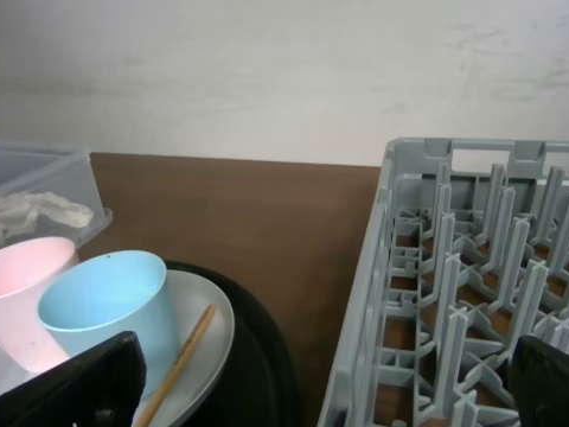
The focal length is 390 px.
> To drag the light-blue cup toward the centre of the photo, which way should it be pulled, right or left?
right
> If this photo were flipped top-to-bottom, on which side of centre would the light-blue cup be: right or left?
left
